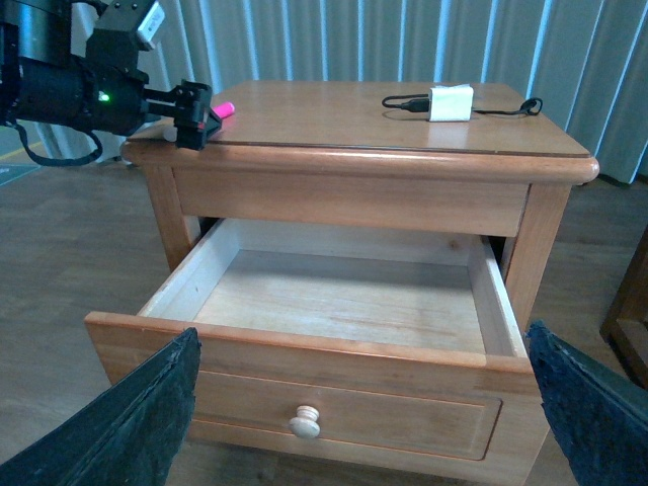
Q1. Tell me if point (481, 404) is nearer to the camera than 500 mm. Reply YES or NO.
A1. YES

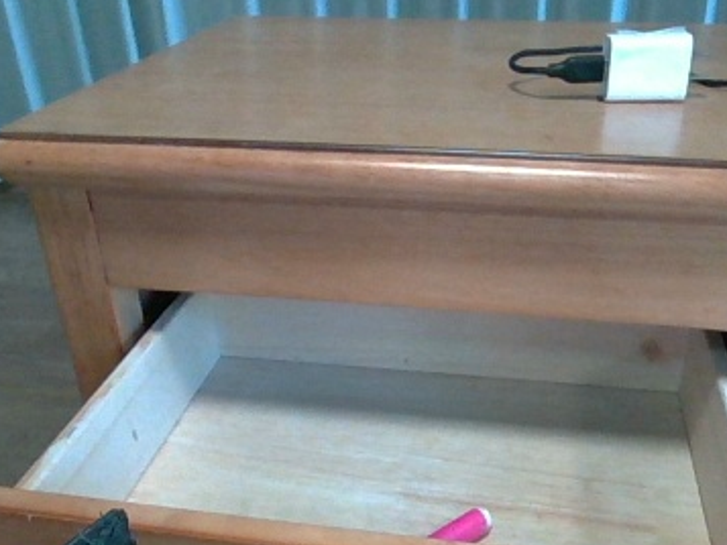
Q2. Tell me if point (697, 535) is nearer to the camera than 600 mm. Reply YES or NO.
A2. YES

